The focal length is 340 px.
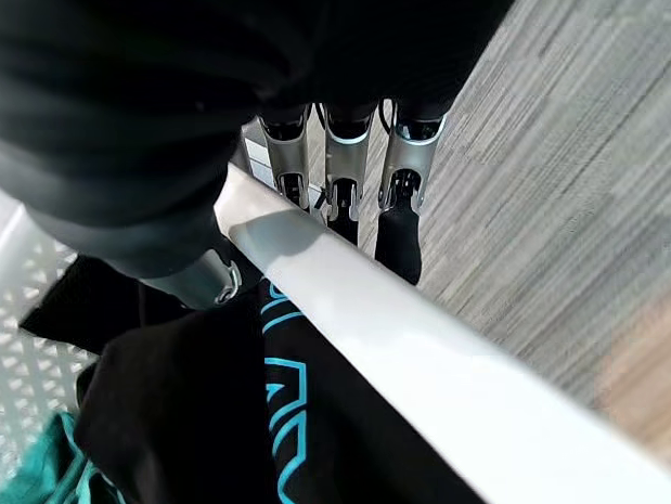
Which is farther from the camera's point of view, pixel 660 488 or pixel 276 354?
pixel 276 354

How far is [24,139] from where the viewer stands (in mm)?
48

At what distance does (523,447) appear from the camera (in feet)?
0.210

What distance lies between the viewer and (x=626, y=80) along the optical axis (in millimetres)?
628

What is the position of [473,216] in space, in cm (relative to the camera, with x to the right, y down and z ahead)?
(33.8, -8.7, 87.0)

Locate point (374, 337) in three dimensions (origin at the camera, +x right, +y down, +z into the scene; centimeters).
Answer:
(0.9, 2.0, 8.0)

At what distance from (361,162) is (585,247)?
2.075 ft

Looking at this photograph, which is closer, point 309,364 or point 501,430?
point 501,430

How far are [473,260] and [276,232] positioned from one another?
808mm

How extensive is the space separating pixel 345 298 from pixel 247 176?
6.3cm

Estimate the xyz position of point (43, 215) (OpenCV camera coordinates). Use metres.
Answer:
(-0.052, -0.007, 0.059)

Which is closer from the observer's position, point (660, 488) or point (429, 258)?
point (660, 488)

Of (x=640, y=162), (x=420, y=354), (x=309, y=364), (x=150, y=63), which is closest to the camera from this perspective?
(x=150, y=63)

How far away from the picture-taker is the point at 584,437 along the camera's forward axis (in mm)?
62

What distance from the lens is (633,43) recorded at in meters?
0.630

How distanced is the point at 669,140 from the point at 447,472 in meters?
0.708

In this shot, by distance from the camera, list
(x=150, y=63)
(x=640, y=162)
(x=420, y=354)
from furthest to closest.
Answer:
(x=640, y=162) > (x=420, y=354) > (x=150, y=63)

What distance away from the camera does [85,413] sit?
121mm

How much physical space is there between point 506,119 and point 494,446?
93.8 cm

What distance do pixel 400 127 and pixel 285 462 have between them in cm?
11.1

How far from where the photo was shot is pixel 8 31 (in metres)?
0.042

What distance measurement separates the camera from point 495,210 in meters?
0.813

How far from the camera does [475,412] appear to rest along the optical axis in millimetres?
69
